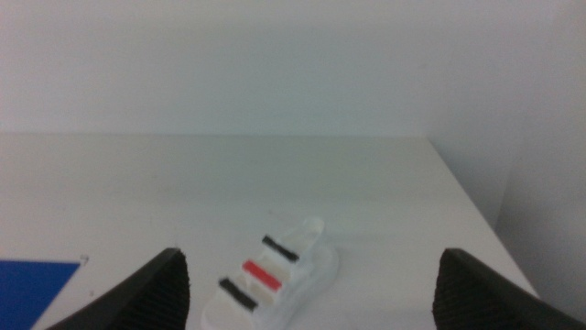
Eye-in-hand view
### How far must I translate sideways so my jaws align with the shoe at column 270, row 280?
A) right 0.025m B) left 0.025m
B

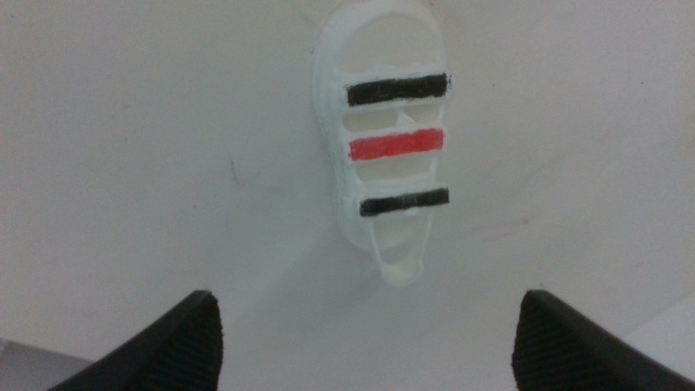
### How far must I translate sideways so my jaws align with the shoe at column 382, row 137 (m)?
right 0.006m

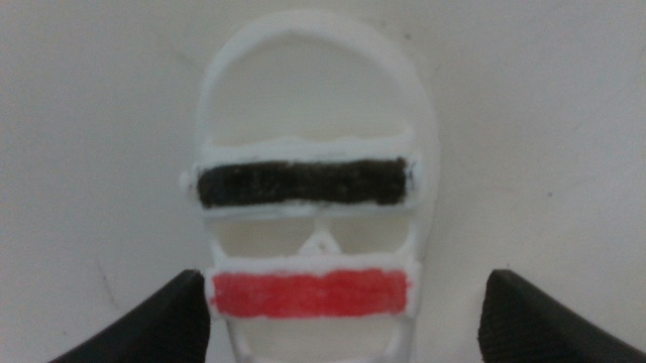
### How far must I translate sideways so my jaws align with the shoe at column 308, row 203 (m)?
left 0.009m

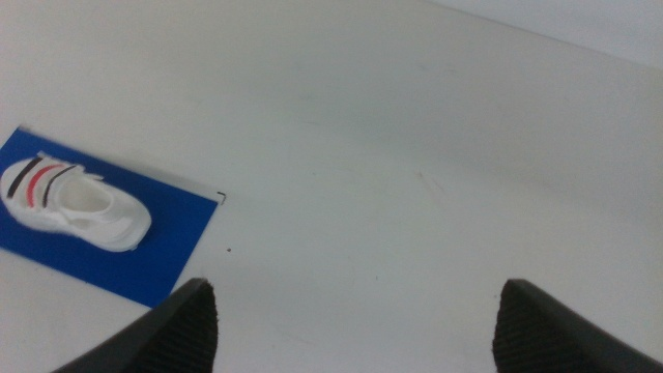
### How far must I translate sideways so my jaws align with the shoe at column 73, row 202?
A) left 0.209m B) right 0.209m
A

